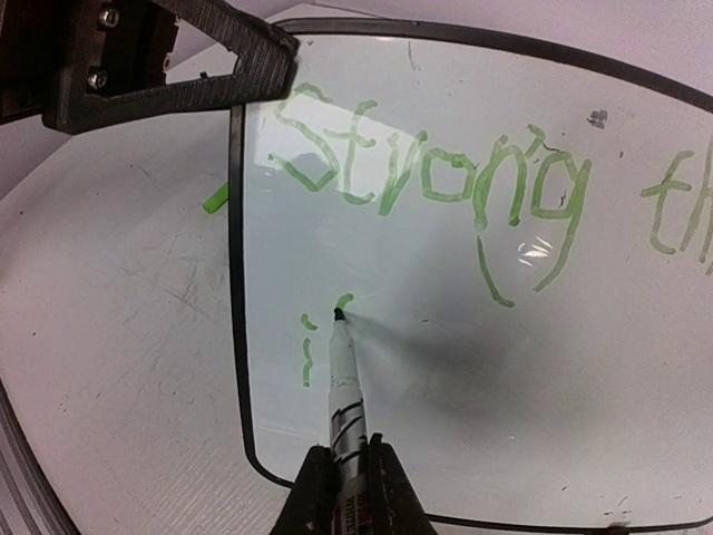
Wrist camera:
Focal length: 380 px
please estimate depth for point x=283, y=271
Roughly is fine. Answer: In camera coordinates, point x=283, y=271 has a depth of 138 mm.
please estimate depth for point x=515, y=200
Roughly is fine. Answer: In camera coordinates, point x=515, y=200 has a depth of 110 mm.
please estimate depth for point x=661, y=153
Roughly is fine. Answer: In camera coordinates, point x=661, y=153 has a depth of 91 mm.
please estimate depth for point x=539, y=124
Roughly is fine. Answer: In camera coordinates, point x=539, y=124 has a depth of 99 mm.
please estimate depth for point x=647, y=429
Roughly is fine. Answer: In camera coordinates, point x=647, y=429 has a depth of 123 mm.
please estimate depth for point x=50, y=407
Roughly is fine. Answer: In camera coordinates, point x=50, y=407 has a depth of 228 mm.
